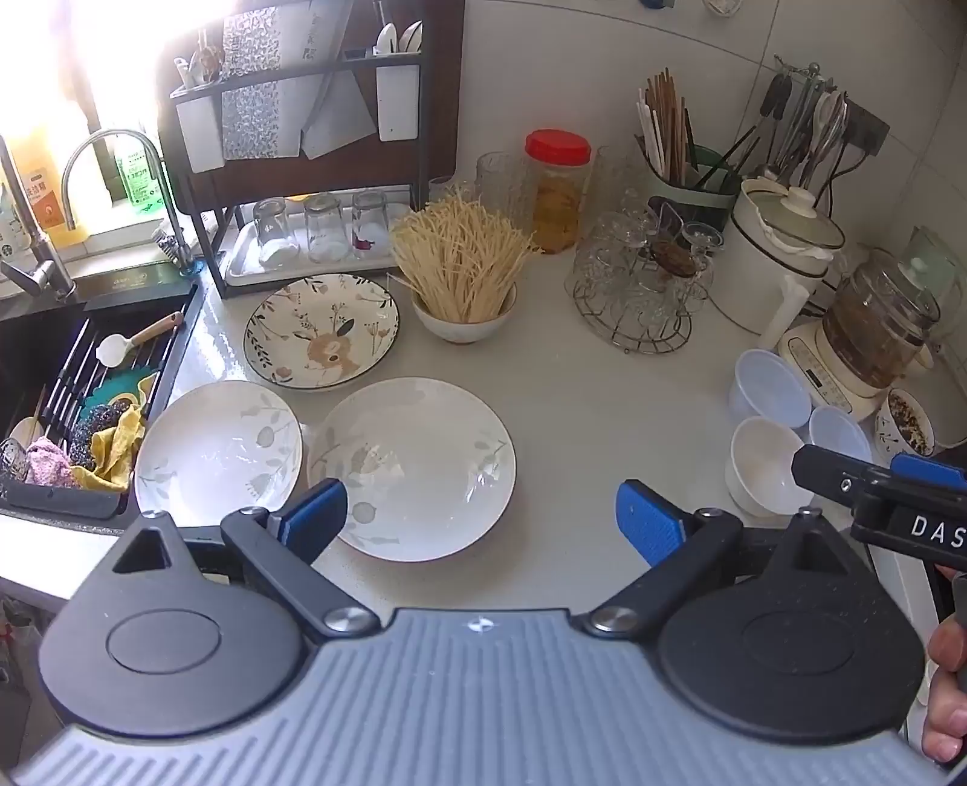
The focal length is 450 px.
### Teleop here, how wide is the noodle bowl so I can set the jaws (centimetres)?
Edge to edge, the noodle bowl spans 14.5 centimetres.

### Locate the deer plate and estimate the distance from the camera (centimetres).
<321, 329>, 50.9 centimetres

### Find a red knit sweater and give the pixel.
I can't spot any red knit sweater.

